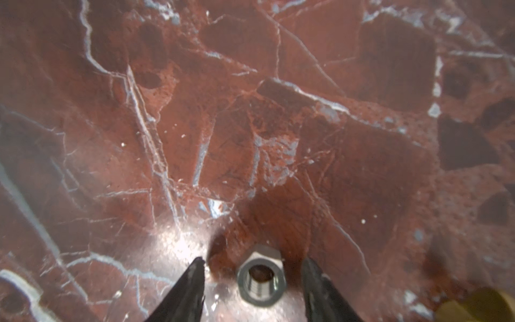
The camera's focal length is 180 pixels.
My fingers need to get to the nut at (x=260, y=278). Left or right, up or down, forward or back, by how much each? 0.1in right, then 0.4in down, then 0.0in back.
